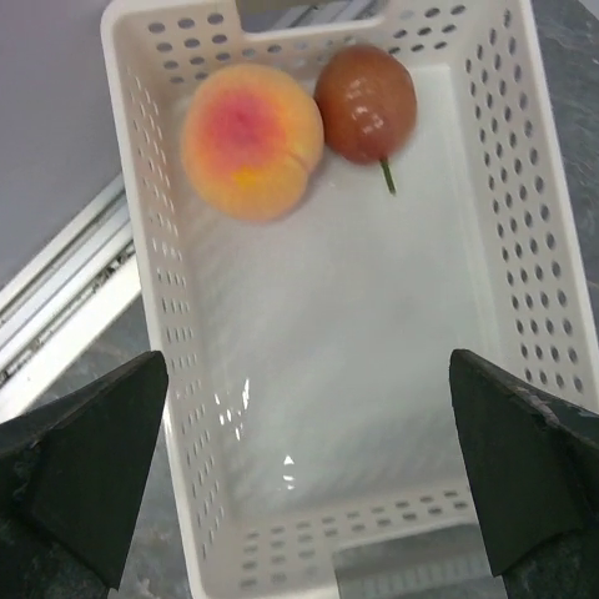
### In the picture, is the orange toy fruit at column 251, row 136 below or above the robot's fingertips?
above

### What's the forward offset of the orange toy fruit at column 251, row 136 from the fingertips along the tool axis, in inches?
about 5.1 inches

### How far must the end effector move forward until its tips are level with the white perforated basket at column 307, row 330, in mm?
about 98 millimeters

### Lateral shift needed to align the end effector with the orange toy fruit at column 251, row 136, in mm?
left 26 millimeters

